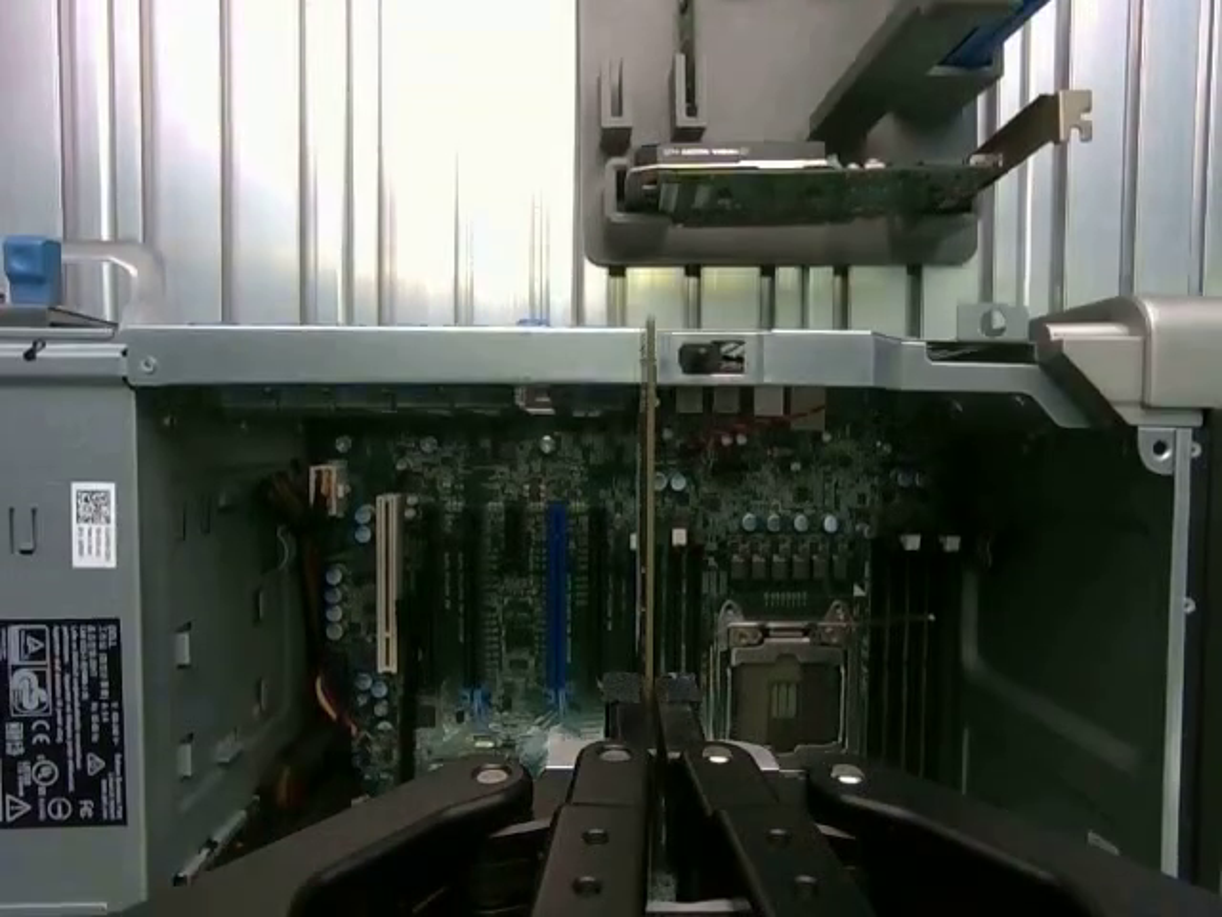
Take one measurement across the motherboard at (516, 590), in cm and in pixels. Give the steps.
Real size: about 27.5 cm
Edges: (323, 609), (869, 556)
Size in the image = sqrt((869 - 323)^2 + (609 - 556)^2) = 549 px
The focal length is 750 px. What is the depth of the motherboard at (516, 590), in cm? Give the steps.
Depth = focal length * real size / size in the image = 750 * 27.5 / 549 = 37.6 cm
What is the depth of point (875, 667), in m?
0.387
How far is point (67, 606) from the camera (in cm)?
22.5
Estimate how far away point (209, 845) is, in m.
0.267
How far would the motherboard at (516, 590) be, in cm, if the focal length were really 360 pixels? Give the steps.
Depth = focal length * real size / size in the image = 360 * 27.5 / 549 = 18.0 cm
